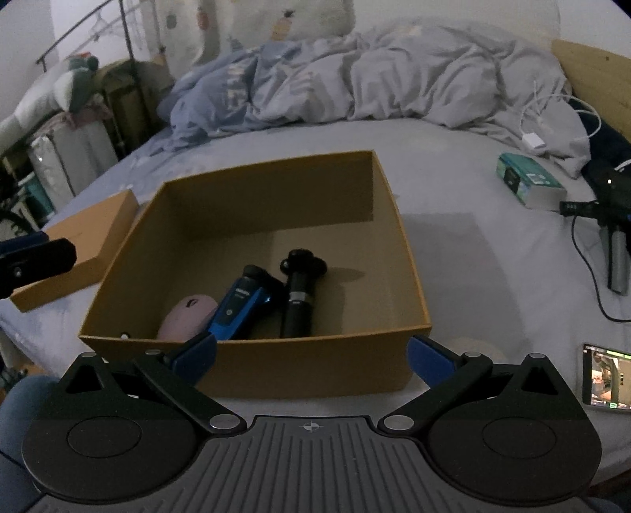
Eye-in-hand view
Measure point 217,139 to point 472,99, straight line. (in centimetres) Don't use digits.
Seventy-eight centimetres.
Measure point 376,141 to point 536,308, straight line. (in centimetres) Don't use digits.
Fifty-four centimetres.
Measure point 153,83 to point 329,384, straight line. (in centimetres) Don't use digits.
One hundred eighty centimetres.
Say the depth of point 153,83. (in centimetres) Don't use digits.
One hundred twenty-eight centimetres.
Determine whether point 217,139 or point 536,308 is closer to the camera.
Point 536,308.
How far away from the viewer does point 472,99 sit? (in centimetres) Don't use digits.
Sixty-five centimetres.
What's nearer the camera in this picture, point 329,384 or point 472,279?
Point 329,384.
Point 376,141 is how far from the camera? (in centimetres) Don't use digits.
Sixty-seven centimetres.
